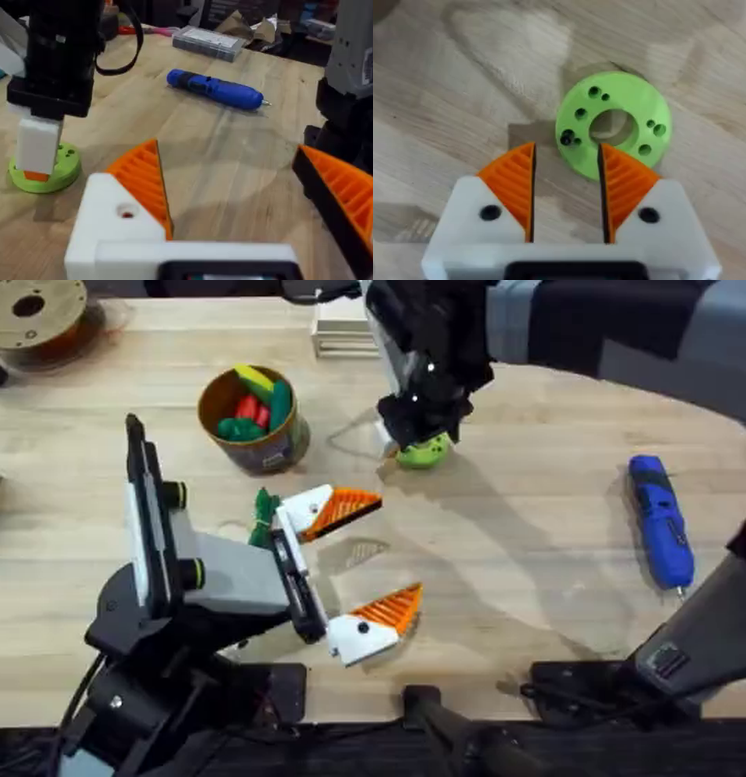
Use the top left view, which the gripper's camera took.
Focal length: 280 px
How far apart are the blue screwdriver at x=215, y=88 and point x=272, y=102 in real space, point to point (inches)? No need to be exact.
roughly 6 in

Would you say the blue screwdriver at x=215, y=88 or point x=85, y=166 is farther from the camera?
the blue screwdriver at x=215, y=88

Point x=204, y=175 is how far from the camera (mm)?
roughly 418 mm

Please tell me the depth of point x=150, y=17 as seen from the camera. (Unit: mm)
roughly 1704 mm

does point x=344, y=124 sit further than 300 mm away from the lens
yep

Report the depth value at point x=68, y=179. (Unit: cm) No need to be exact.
roughly 35 cm

